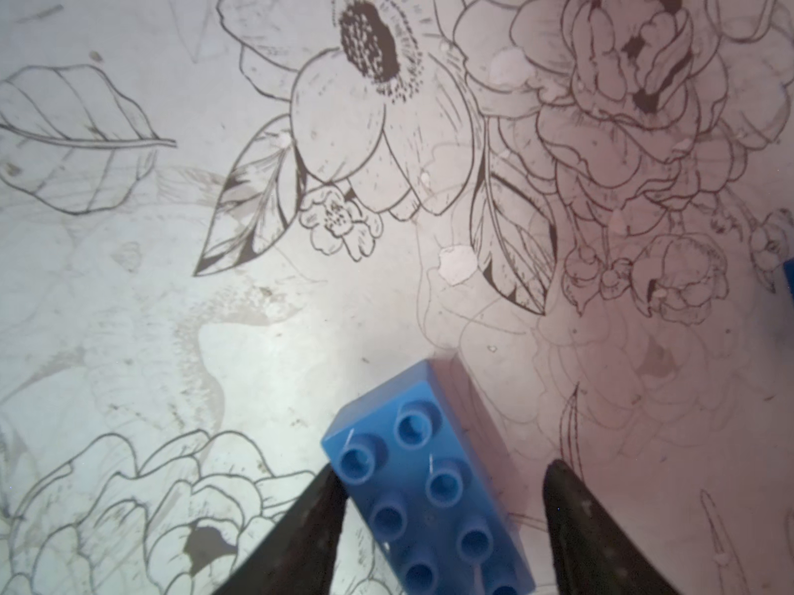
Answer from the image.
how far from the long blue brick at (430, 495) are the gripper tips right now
roughly 19 millimetres

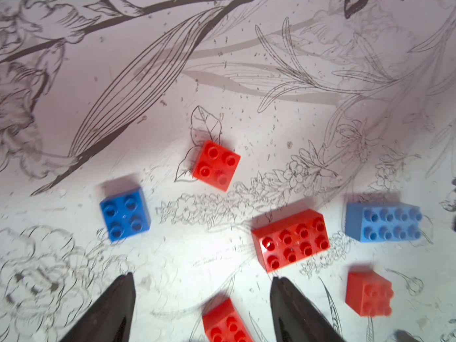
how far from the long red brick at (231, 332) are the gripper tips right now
roughly 133 millimetres

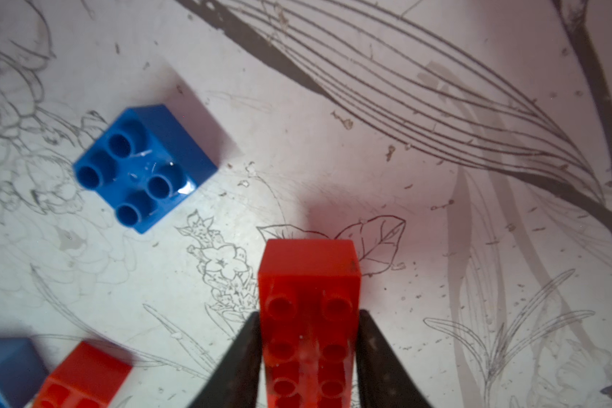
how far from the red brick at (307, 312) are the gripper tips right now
roughly 22 millimetres

